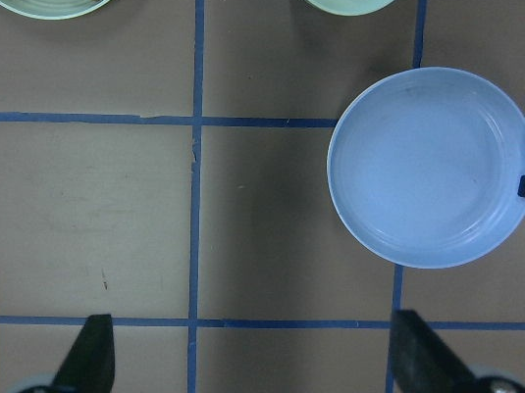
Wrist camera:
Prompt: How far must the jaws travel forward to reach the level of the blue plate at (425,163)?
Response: 35.6 cm in the pointing direction.

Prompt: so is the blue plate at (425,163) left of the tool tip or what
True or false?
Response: false

